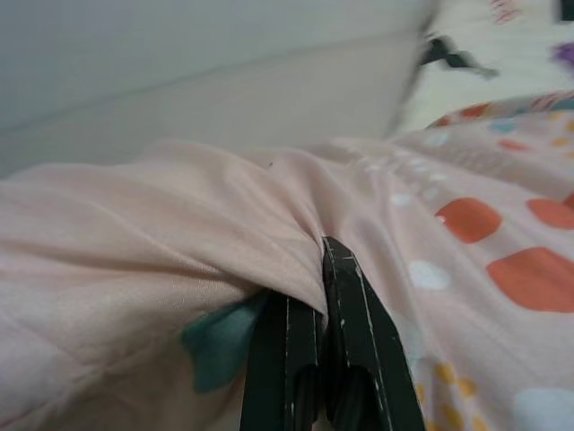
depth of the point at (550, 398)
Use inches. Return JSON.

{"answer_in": 3.2}

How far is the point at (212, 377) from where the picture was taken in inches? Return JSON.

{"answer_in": 3.3}

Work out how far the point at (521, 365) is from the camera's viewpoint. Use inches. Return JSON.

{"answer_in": 3.4}

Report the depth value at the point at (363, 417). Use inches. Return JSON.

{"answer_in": 2.6}

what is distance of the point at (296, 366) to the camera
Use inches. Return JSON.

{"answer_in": 2.7}

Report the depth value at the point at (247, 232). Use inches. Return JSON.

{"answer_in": 3.6}

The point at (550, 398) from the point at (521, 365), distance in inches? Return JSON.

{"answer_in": 0.3}

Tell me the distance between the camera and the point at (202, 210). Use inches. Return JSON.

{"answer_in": 3.9}

